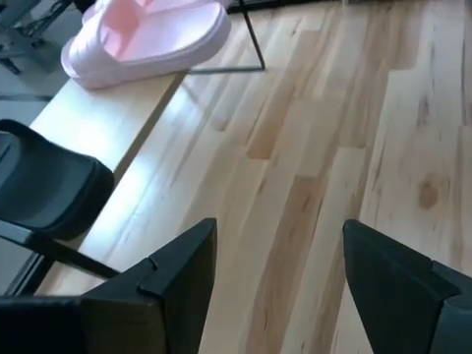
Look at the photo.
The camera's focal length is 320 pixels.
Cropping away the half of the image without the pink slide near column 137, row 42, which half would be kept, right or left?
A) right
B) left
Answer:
B
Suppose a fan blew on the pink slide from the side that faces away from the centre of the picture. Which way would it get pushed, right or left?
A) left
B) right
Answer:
B
